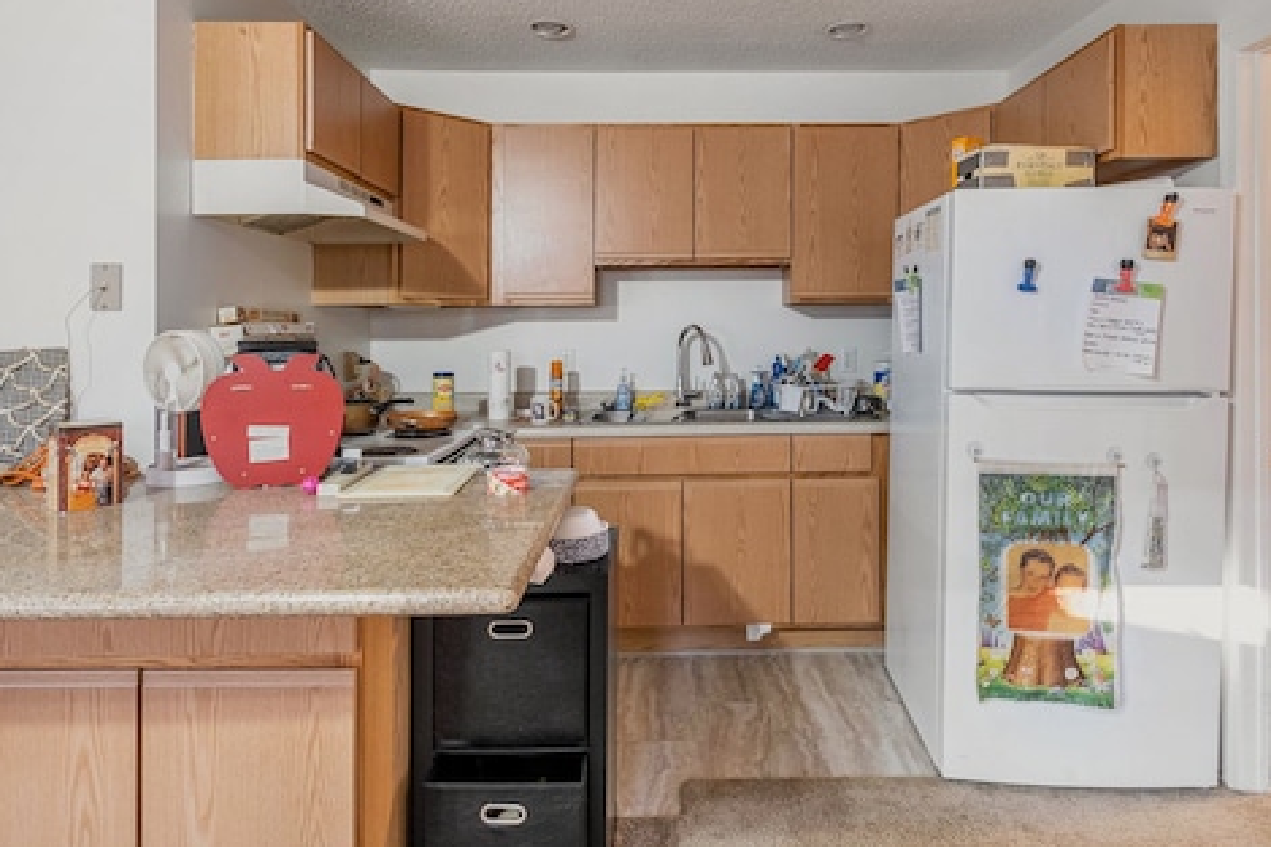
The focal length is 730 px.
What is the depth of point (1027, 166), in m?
2.000
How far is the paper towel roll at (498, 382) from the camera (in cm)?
293.9
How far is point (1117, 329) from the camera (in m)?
1.835
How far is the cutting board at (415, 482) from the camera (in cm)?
147.6
